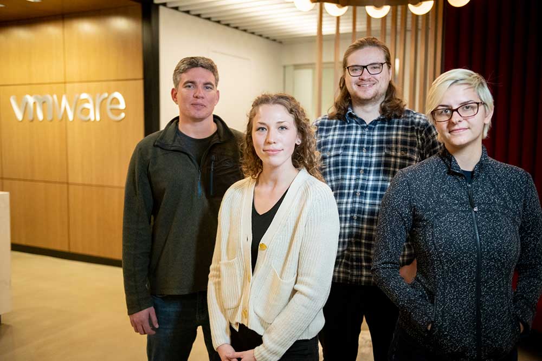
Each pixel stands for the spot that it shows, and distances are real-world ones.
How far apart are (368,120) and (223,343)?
113 centimetres

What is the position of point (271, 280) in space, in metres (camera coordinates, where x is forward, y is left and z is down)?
(1.58, 0.00, 0.34)

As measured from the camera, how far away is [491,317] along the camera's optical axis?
4.75 ft

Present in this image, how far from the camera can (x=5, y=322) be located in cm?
401

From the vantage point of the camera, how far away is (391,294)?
153cm

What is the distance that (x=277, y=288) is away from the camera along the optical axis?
1558 mm

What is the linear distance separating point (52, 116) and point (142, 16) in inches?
73.2

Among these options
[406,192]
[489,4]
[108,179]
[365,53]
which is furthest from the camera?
[108,179]

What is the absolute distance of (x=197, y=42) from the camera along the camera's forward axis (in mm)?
6125

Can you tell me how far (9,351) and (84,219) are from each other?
2589mm

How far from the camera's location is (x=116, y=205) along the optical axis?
564cm

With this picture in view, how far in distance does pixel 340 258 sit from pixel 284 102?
30.2 inches

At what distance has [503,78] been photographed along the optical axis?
4.11m

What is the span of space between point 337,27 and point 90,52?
2.98 metres

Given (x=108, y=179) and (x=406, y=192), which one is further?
(x=108, y=179)

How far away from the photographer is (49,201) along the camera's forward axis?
612cm

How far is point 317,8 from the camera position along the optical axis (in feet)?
19.5

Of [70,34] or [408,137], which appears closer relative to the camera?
[408,137]

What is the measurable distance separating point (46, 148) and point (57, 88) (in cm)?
80

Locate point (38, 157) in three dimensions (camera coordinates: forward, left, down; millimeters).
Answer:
(6133, 3087, -310)

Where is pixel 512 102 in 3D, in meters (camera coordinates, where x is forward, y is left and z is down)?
(4.06, -2.13, -0.69)

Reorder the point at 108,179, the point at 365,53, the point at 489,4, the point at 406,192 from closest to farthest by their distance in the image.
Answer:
the point at 406,192 → the point at 365,53 → the point at 489,4 → the point at 108,179

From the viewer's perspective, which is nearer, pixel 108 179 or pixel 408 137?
pixel 408 137
